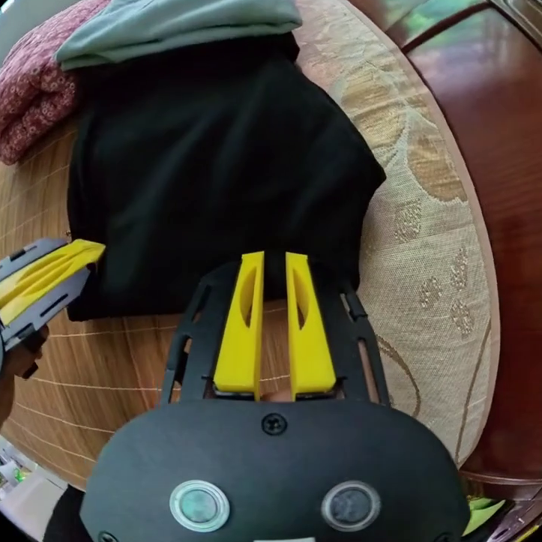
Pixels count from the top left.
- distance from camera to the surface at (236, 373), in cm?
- Roughly 6.3 cm from the viewpoint.
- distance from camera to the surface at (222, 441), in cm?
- Roughly 4.1 cm from the viewpoint.
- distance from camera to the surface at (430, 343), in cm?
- Roughly 12.3 cm from the viewpoint.
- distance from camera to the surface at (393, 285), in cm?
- Roughly 14.0 cm from the viewpoint.
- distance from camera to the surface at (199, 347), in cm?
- Roughly 7.1 cm from the viewpoint.
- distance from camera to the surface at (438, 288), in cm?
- Roughly 12.0 cm from the viewpoint.
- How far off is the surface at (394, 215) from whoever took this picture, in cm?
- Around 13.7 cm.
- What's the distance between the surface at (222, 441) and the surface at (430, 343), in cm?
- Looks like 15.5 cm.
